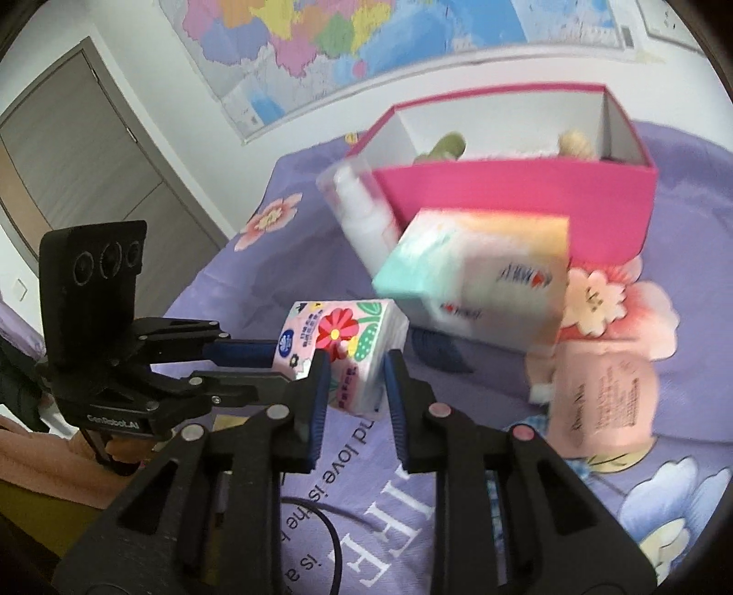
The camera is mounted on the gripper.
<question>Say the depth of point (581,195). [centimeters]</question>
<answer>about 13 cm</answer>
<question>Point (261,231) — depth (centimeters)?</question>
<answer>about 50 cm</answer>
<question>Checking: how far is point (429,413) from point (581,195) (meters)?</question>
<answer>about 0.17 m</answer>
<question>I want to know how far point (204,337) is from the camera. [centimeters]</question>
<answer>about 17 cm</answer>
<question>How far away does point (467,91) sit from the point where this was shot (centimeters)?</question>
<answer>about 25 cm</answer>
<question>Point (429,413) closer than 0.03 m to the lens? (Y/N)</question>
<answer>N</answer>
